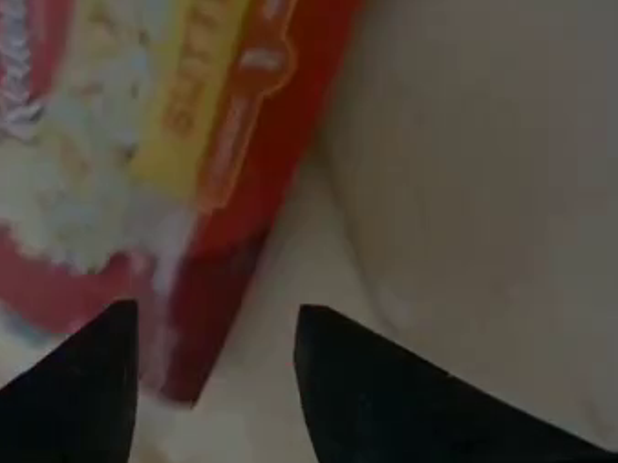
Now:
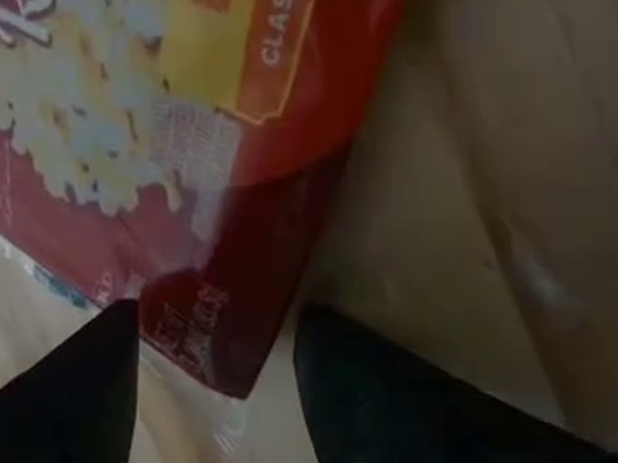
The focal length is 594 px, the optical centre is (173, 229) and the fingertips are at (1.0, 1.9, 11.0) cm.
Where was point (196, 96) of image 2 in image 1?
[162, 190]
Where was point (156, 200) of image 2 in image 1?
[121, 263]
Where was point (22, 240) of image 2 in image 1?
out of view
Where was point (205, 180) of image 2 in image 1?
[165, 249]
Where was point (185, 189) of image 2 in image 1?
[148, 255]
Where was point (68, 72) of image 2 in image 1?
[51, 166]
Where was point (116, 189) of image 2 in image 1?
[88, 254]
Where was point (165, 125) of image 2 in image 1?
[135, 209]
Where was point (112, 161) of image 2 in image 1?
[87, 233]
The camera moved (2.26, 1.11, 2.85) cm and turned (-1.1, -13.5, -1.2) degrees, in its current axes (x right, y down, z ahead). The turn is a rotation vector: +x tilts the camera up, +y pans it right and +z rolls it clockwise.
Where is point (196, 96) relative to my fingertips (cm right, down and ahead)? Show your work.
Match in image 1: (162, 190)
Lens distortion: small
Corrected for the turn = (162, 190) rotated by (1.1, 13.5, 1.2) degrees = (305, 179)
Parallax in x = 305 − 196 = 109 px
Pixels from centre = 305 − 173 = 132 px
Depth = (focal length × move right − pixels from centre × move ahead) ÷ parallax = (594 × 2.26 − 132 × 2.85) ÷ 109 = (1342.44 − 376.2) ÷ 109 = 966.24 ÷ 109 = 8.9 cm
Right of the camera = (x − centre x) × depth ÷ focal length = (196 − 173) × 8.9 ÷ 594 = 0.3 cm
Down from the camera = (y − centre y) × depth ÷ focal length = (96 − 229) × 8.9 ÷ 594 = -2.0 cm
Offset = (right, down, depth) − fingertips = (0.3, -2.0, 8.9) − (1.0, 1.9, 11.0) = (-0.7, -3.9, -2.1) cm
Would the fingertips close on that exact spot? no
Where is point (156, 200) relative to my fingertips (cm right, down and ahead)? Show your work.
Match in image 1: (121, 263)
Lens distortion: small
Corrected for the turn = (121, 263) rotated by (1.1, 13.5, 1.2) degrees = (261, 252)
Parallax in x = 261 − 156 = 105 px
Pixels from centre = 261 − 173 = 88 px
Depth = (focal length × move right − pixels from centre × move ahead) ÷ parallax = (594 × 2.26 − 88 × 2.85) ÷ 105 = (1342.44 − 250.8) ÷ 105 = 1091.64 ÷ 105 = 10.4 cm
Right of the camera = (x − centre x) × depth ÷ focal length = (156 − 173) × 10.4 ÷ 594 = -0.3 cm
Down from the camera = (y − centre y) × depth ÷ focal length = (200 − 229) × 10.4 ÷ 594 = -0.5 cm
Offset = (right, down, depth) − fingertips = (-0.3, -0.5, 10.4) − (1.0, 1.9, 11.0) = (-1.3, -2.4, -0.6) cm
Would the fingertips close on that exact spot? no
